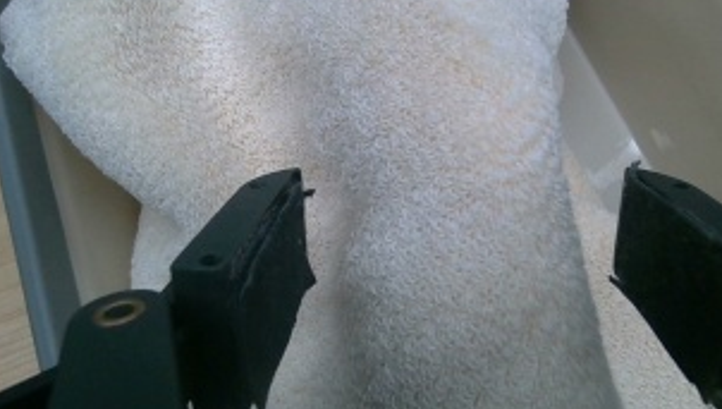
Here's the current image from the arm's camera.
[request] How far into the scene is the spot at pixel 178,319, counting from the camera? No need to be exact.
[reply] about 0.07 m
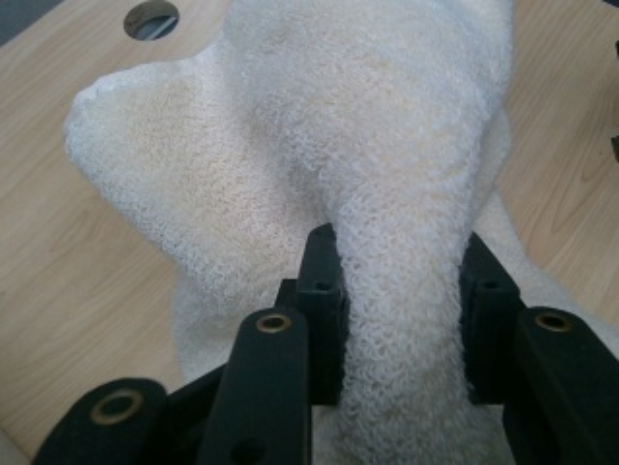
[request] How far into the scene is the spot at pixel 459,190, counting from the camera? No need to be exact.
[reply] about 0.08 m
